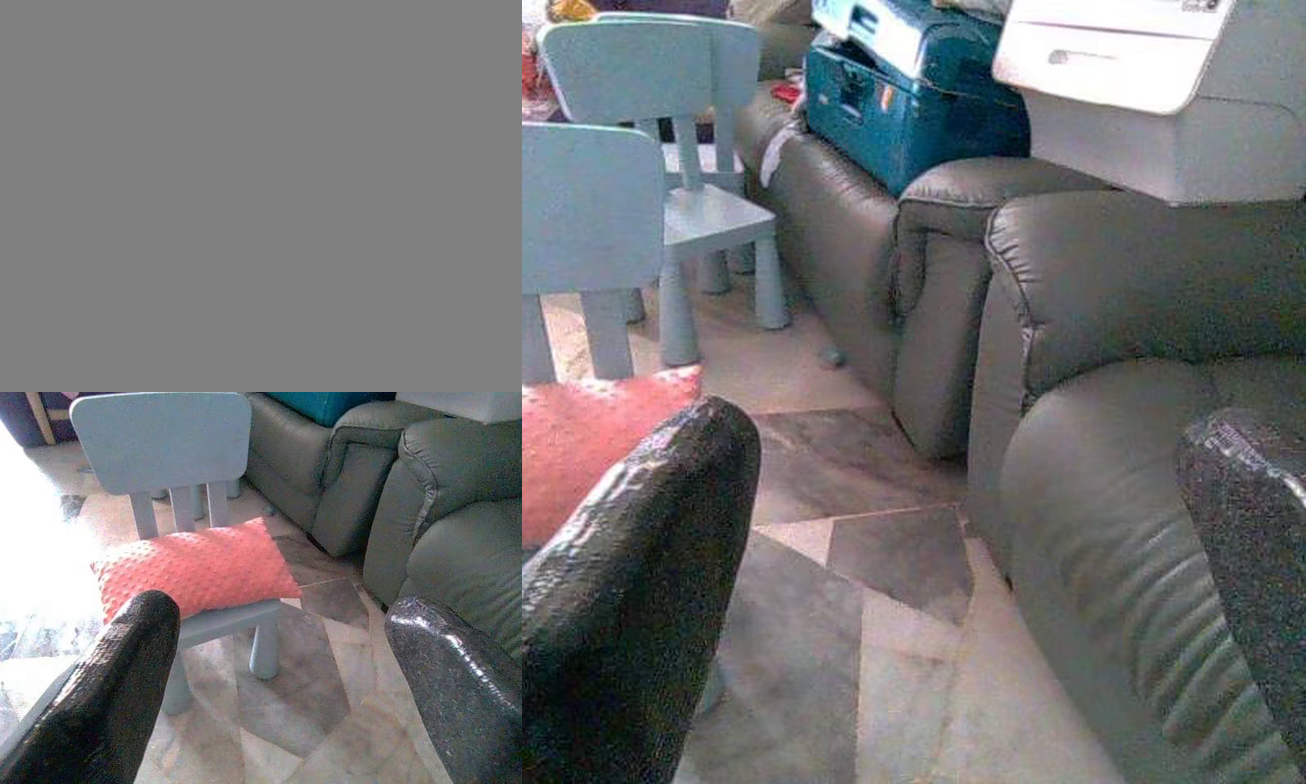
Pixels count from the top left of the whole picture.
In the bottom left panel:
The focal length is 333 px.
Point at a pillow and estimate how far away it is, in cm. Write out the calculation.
Location: (190, 568)
Opposite edges: (99, 591), (282, 556)
Size in the image = sqrt((282 - 99)^2 + (591 - 556)^2) = 186 px
True size: about 40.8 cm
Depth = focal length * true size / size in the image = 333 * 40.8 / 186 = 73.0 cm
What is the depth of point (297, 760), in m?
0.827
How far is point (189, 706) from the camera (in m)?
0.896
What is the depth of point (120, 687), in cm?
6.4
